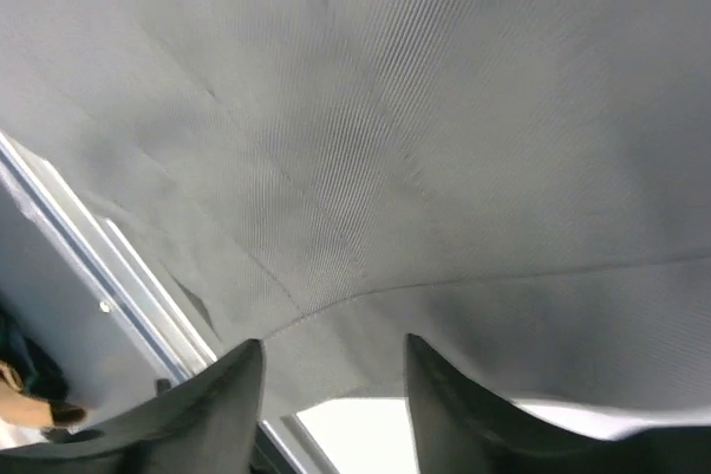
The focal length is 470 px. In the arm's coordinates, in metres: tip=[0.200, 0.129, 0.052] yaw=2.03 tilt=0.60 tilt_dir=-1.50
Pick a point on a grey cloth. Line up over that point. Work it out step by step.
Grey cloth: at (484, 177)
Where the gripper would land: (375, 300)
Error right in the picture ~ 0.032 m
Error up in the picture ~ 0.056 m
Picture right, in the arm's axes = (cos(yaw), sin(yaw)) = (cos(2.03), sin(2.03)) = (-0.443, 0.896)
Picture up, in the arm's axes = (-sin(yaw), cos(yaw)) = (-0.896, -0.443)
Move = error right * picture right + error up * picture up = 0.032 * (-0.443, 0.896) + 0.056 * (-0.896, -0.443) = (-0.064, 0.004) m
Target = tip + move = (0.200, 0.129) + (-0.064, 0.004) = (0.136, 0.133) m
Length of the move = sqrt((-0.064)**2 + 0.004**2) = 0.064 m
Lined up before the move (within 0.02 m)? 0.064 >= 0.02, so no
